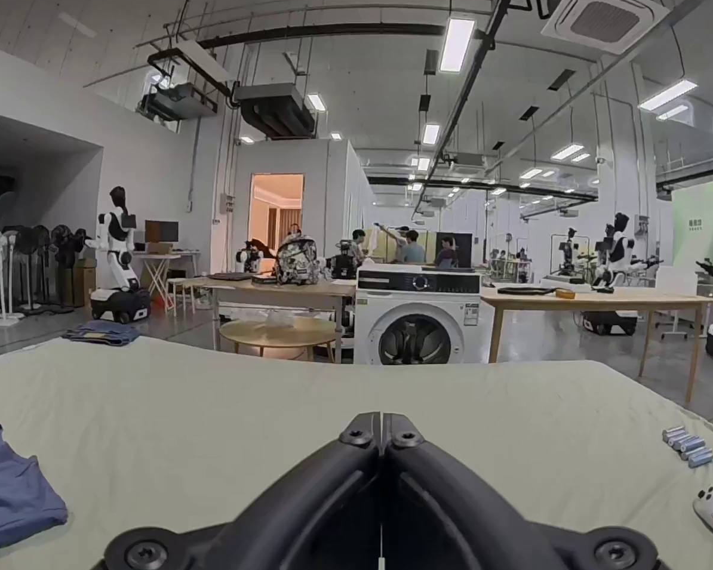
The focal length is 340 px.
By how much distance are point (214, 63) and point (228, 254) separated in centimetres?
382.1

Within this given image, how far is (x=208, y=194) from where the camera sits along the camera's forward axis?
19.560 feet

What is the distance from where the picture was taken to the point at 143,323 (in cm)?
349.9

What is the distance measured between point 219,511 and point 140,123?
626.5 cm

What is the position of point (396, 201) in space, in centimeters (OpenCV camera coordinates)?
(105.2, -220.1, 870.7)

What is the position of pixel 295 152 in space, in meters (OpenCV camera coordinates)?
(-1.270, -2.671, 6.482)

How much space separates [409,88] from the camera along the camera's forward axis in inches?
307.18

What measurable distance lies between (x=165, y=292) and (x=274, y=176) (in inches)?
136.40

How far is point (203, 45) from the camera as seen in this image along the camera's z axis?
3632 millimetres

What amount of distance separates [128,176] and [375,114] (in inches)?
259.70

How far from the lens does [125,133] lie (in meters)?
4.36

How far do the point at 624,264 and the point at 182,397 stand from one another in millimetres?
4641

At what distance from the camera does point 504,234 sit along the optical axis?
25.607ft

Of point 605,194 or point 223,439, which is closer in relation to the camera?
point 223,439

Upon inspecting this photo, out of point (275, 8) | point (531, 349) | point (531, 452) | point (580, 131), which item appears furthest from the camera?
point (580, 131)

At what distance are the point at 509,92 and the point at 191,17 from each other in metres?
7.69

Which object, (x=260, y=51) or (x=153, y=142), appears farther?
(x=260, y=51)

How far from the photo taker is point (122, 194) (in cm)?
332.3

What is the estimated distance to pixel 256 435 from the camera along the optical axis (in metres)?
0.64

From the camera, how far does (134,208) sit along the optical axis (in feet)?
15.77

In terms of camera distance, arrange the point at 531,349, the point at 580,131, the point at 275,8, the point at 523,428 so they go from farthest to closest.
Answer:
the point at 580,131 > the point at 275,8 > the point at 531,349 > the point at 523,428

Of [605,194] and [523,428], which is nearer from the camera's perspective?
[523,428]

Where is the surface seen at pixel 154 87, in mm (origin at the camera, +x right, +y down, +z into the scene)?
(-3603, -3378, 4618)
